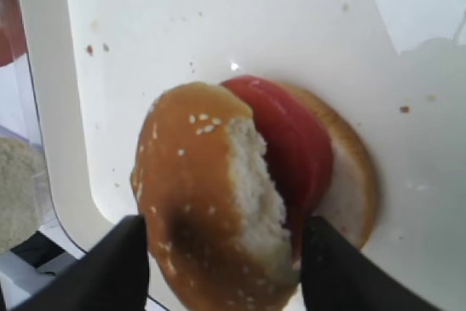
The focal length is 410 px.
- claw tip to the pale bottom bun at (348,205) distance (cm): 5.6
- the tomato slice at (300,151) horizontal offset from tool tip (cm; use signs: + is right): +2.6
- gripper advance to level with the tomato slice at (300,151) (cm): 3.2
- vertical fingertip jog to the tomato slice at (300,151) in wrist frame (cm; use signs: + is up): +1.6
